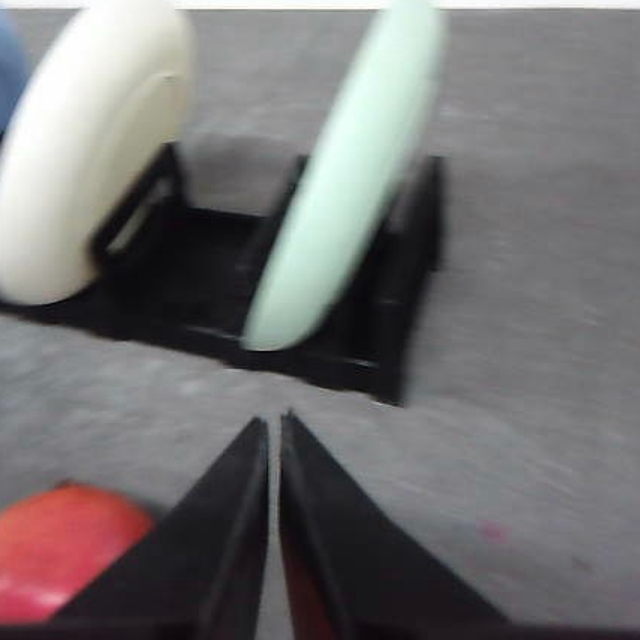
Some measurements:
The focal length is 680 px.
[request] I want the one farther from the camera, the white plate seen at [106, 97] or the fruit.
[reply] The white plate.
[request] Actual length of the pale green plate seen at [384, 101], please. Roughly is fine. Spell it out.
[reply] Sixteen centimetres.
